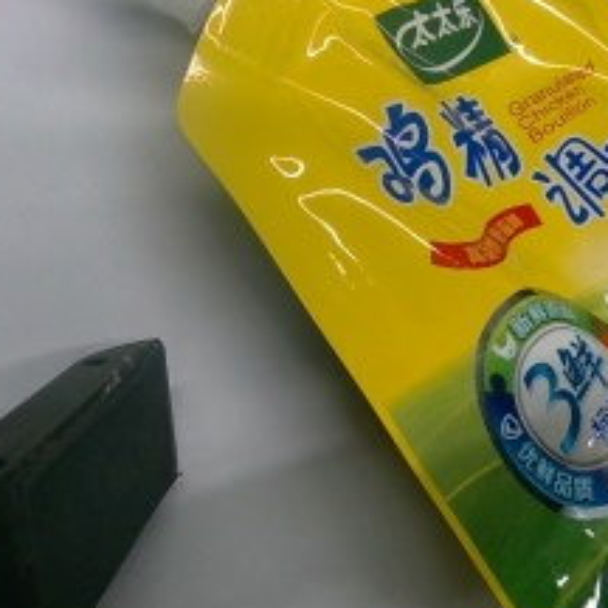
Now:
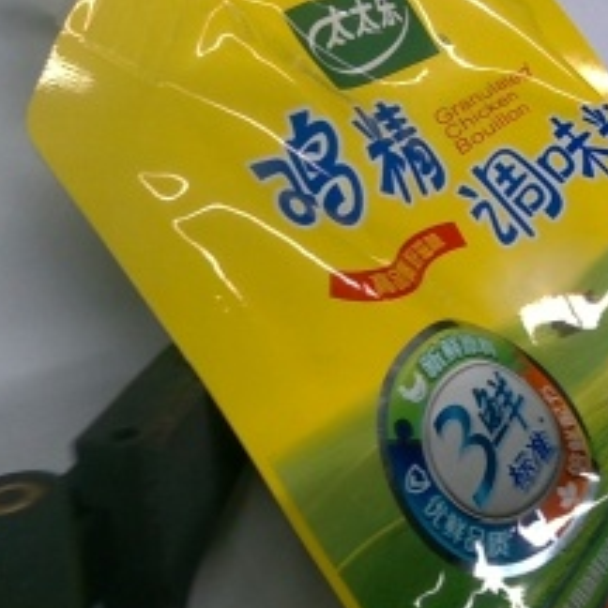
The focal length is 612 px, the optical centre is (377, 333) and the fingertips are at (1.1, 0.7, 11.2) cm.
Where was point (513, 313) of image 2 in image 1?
[588, 285]
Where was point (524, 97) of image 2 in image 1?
[590, 90]
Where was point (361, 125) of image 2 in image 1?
[447, 116]
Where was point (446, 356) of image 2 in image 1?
[532, 319]
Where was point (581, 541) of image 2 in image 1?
out of view
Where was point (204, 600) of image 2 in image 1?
[315, 539]
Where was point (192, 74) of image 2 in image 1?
[305, 72]
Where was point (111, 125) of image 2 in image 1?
[240, 111]
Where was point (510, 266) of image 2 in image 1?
[584, 242]
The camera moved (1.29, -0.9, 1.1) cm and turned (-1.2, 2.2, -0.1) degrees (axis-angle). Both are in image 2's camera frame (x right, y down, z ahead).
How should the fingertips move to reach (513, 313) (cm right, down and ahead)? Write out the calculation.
Same point in image 1: (588, 285)
Lens distortion: small
Without the rotation = (588, 285) rotated by (1.2, -2.2, 0.1) degrees = (562, 273)
Disparity in x = 562 − 513 = 49 px
Pixels from centre = 562 − 377 = 185 px
Depth = (focal length × move right − pixels from centre × move ahead) ÷ disparity = (612 × 1.29 − 185 × 1.1) ÷ 49 = (789.48 − 203.5) ÷ 49 = 585.98 ÷ 49 = 12.0 cm
Right of the camera = (x − centre x) × depth ÷ focal length = (513 − 377) × 12.0 ÷ 612 = 2.7 cm
Down from the camera = (y − centre y) × depth ÷ focal length = (313 − 333) × 12.0 ÷ 612 = -0.4 cm
From the fingertips = (right, down, depth) − fingertips = (2.7, -0.4, 12.0) − (1.1, 0.7, 11.2) = (1.6, -1.1, 0.8) cm
Would closing now pinch that exact spot? maybe
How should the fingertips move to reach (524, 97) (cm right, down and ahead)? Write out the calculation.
Same point in image 1: (590, 90)
Lens distortion: small
Without the rotation = (590, 90) rotated by (1.2, -2.2, 0.1) degrees = (566, 79)
Disparity in x = 566 − 524 = 42 px
Pixels from centre = 566 − 377 = 189 px
Depth = (focal length × move right − pixels from centre × move ahead) ÷ disparity = (612 × 1.29 − 189 × 1.1) ÷ 42 = (789.48 − 207.9) ÷ 42 = 581.58 ÷ 42 = 13.8 cm
Right of the camera = (x − centre x) × depth ÷ focal length = (524 − 377) × 13.8 ÷ 612 = 3.3 cm
Down from the camera = (y − centre y) × depth ÷ focal length = (97 − 333) × 13.8 ÷ 612 = -5.3 cm
From the fingertips = (right, down, depth) − fingertips = (3.3, -5.3, 13.8) − (1.1, 0.7, 11.2) = (2.2, -6.0, 2.6) cm
Would closing now pinch that exact spot? no
